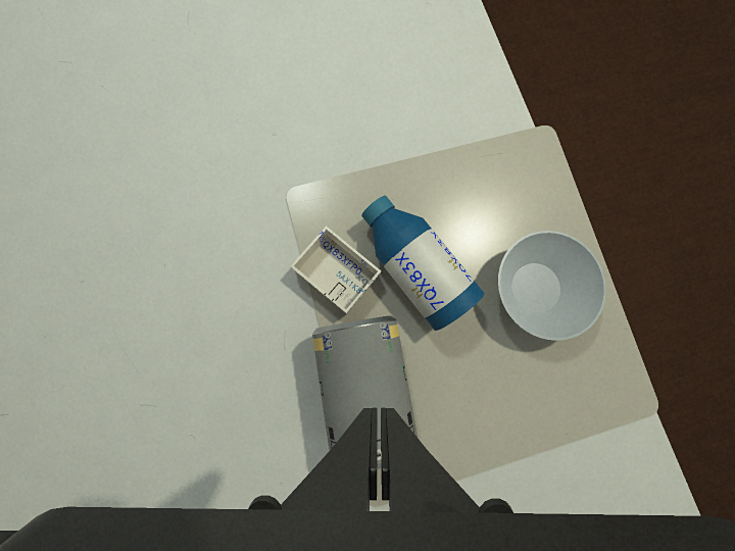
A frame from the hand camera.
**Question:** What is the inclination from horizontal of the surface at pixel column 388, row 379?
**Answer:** 31°

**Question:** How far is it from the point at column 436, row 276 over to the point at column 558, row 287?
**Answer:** 14.6 cm

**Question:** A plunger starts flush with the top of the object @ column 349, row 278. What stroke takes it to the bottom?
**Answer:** 2.6 cm

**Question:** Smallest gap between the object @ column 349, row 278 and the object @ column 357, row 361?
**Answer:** 0.9 cm

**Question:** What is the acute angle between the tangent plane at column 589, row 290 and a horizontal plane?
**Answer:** 51°

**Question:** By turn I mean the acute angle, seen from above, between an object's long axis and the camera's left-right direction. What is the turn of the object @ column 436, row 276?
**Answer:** 52°

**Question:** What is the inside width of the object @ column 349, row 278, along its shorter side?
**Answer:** 4.6 cm

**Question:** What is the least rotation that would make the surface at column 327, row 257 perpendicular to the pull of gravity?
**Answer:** 0°

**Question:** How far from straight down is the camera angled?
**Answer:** 9°

